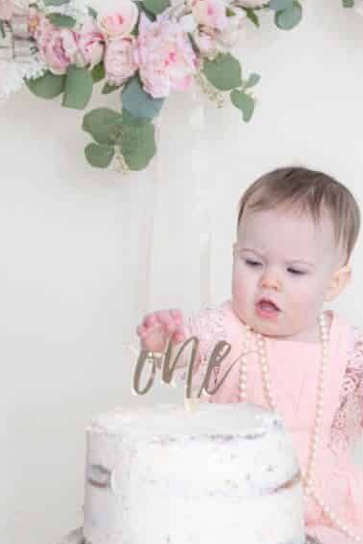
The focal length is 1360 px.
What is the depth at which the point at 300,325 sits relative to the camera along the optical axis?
2.34m

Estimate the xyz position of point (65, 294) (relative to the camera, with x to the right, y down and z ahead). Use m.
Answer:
(-0.27, 0.05, 3.16)

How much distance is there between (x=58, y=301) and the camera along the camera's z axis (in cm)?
316

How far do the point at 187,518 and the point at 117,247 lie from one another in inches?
55.6

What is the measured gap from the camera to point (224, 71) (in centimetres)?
285

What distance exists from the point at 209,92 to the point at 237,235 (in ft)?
2.09

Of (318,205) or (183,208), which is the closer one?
(318,205)

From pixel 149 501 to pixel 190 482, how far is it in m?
0.06

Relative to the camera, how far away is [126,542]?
1.82 metres

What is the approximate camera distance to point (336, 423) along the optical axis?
7.85ft

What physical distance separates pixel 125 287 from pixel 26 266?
232 mm

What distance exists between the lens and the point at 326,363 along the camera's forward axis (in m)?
2.34

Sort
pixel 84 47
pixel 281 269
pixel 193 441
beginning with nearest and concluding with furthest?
pixel 193 441, pixel 281 269, pixel 84 47

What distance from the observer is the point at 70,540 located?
1.97m

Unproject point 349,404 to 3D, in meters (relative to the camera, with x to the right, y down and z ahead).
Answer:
(0.30, 0.23, 2.40)

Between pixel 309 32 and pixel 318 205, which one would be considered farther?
pixel 309 32

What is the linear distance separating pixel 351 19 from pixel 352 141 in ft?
0.93

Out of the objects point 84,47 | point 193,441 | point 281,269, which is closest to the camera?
point 193,441

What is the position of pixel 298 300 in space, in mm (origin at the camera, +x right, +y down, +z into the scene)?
(199, 49, 2303)

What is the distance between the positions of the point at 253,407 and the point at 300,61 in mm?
1329

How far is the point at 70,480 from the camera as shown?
2960 millimetres

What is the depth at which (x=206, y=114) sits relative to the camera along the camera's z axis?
10.3 ft

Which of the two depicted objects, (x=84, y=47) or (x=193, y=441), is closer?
(x=193, y=441)
